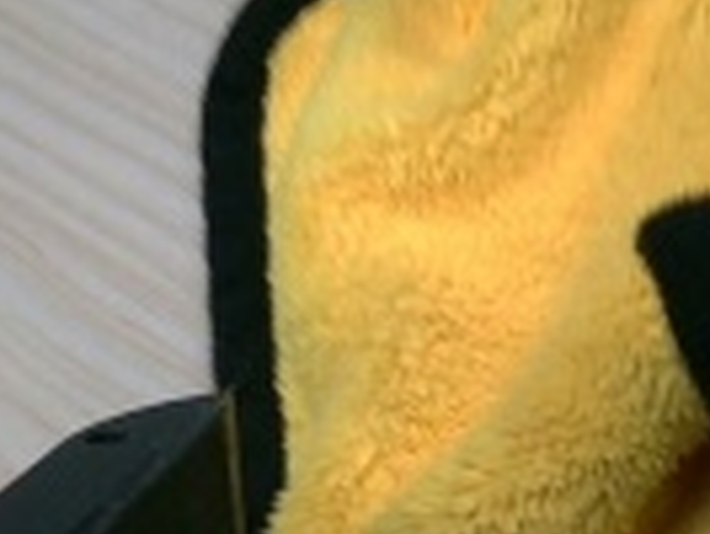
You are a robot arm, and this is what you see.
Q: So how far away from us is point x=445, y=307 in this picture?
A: 119 mm
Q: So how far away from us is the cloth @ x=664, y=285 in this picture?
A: 91 mm
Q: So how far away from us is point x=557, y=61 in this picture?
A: 131 mm
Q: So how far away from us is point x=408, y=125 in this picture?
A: 141 mm
